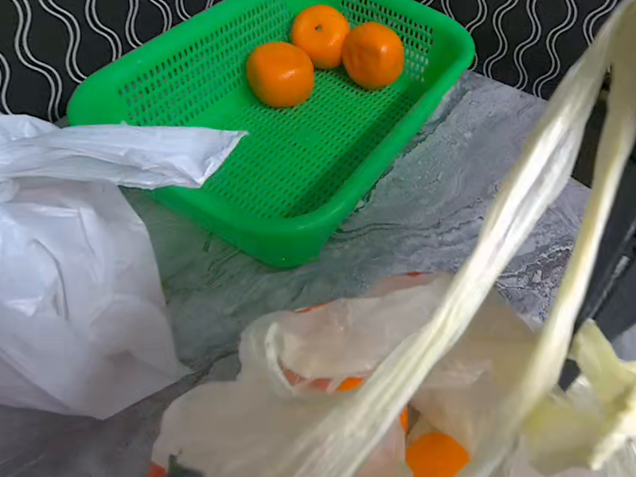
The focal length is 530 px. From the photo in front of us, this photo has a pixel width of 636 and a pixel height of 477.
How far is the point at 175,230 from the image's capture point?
0.563 m

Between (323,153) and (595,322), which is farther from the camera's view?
(323,153)

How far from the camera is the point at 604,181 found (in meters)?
0.162

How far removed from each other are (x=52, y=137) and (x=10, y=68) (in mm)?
291

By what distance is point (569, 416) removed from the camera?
0.160m

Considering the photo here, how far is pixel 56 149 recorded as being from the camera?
1.279ft

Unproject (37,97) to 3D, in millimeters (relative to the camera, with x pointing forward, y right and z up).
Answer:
(664, -285, 145)

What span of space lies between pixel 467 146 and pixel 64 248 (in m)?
0.430

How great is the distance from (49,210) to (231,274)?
0.174 metres

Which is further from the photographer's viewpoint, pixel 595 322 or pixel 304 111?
pixel 304 111

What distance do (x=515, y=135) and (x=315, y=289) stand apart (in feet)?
1.076

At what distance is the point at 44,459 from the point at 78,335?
10.9 cm

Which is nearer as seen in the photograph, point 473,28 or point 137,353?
point 137,353

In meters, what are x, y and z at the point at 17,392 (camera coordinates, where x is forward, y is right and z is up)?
(0.390, -0.171, -0.085)

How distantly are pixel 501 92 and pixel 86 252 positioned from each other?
21.06 inches

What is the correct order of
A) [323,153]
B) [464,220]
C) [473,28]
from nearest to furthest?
[464,220] < [323,153] < [473,28]

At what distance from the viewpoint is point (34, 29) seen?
630 millimetres

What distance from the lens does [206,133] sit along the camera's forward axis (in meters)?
0.366

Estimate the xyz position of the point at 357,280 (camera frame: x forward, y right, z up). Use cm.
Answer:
(52.1, 4.2, -3.6)

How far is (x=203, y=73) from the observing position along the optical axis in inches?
24.91

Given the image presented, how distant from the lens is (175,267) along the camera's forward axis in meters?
0.537

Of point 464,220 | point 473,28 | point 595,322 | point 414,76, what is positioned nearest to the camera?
point 595,322

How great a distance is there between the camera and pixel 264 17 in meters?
0.674
